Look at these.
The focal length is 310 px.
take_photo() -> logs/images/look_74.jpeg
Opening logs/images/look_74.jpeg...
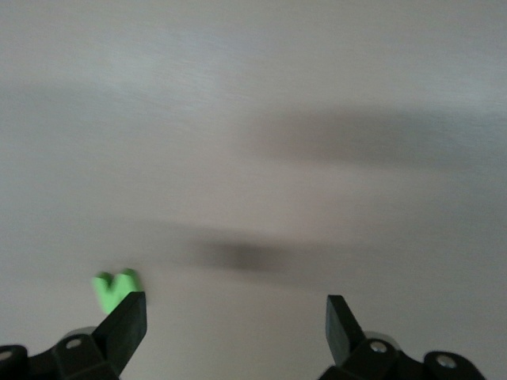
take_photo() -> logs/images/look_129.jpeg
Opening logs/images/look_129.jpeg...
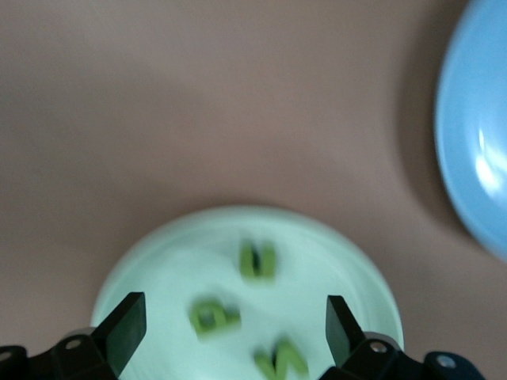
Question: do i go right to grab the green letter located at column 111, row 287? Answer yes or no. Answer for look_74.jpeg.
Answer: no

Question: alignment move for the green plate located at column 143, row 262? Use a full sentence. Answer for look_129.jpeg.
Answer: The lateral and vertical move bringing the gripper in line with the green plate located at column 143, row 262 is 6.1 cm left and 1.6 cm up.

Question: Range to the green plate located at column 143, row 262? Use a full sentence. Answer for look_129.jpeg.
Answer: The distance between the lens and the green plate located at column 143, row 262 is 19.4 cm.

